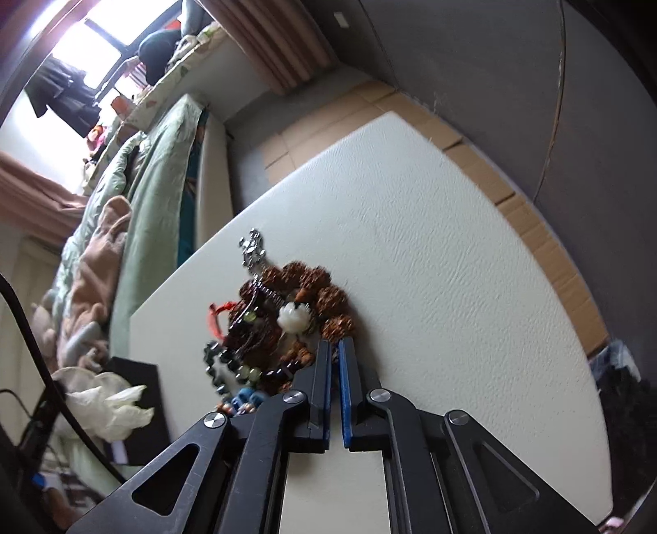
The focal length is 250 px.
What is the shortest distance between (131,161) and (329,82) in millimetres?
1091

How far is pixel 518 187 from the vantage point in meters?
0.51

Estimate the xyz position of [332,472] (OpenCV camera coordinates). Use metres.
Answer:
(0.000, 0.114, 0.121)

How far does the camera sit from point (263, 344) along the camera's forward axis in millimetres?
141

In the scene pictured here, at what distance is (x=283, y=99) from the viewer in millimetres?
1214

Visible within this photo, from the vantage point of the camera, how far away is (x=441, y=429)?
0.07 metres

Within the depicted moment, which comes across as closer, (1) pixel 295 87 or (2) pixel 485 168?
(2) pixel 485 168

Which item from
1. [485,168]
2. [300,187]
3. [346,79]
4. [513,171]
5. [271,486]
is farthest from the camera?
[346,79]

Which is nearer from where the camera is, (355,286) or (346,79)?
(355,286)

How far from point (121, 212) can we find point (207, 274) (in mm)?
516

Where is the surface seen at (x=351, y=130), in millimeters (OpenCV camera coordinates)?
(75, -594, 860)

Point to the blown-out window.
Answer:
[88,54]

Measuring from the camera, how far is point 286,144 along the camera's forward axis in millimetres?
1017

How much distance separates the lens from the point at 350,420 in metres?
0.07

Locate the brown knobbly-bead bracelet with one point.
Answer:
[328,304]

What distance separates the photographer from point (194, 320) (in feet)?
0.71

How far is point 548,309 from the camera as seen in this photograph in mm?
94

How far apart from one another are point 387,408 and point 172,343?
9.55 inches

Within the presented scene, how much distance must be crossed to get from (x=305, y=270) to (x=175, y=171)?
71.5cm
